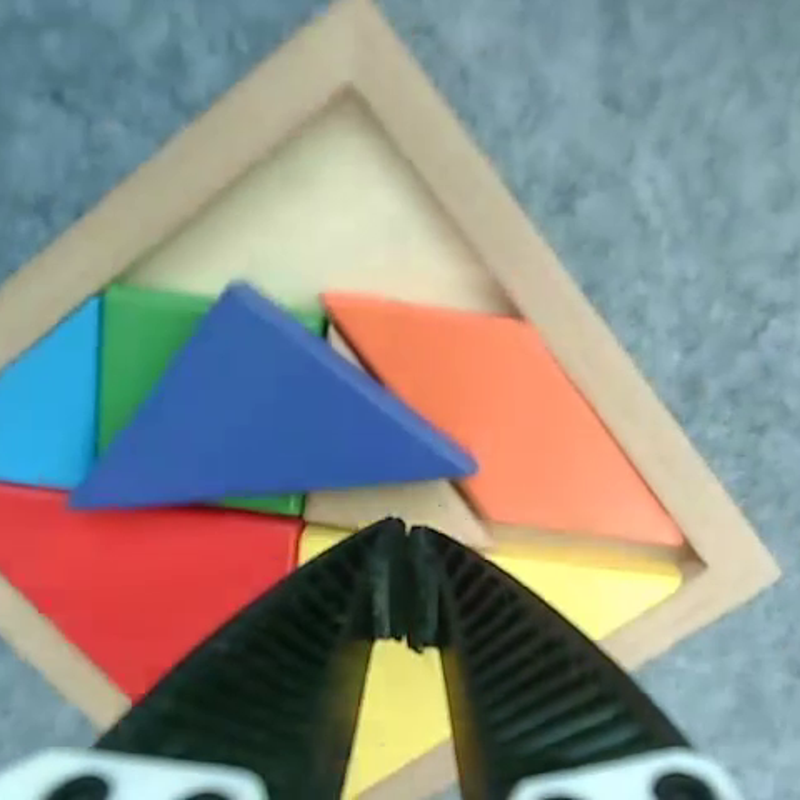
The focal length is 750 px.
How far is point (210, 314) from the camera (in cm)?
11.9
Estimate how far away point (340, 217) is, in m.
0.12
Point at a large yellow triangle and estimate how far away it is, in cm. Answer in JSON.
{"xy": [402, 724], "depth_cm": 14.0}
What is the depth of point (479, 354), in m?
0.12
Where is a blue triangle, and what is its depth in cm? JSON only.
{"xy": [259, 409], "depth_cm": 12.1}
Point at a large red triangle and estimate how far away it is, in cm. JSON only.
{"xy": [135, 584], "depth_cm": 13.4}
